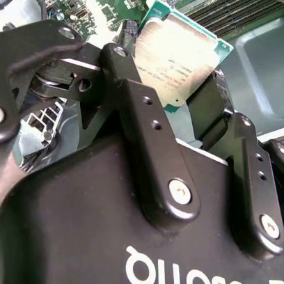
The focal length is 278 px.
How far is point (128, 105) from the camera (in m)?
0.09
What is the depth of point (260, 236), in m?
0.07
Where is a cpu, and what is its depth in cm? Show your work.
Position in the image: (174, 63)
Edges: (137, 36), (204, 81)
Size in the image = √((204 - 137)² + (81 - 36)²) = 81 px
True size ≈ 4.5 cm
Depth = focal length × true size / size in the image = 278 × 4.5 / 81 = 15.4 cm
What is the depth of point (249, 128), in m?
0.12
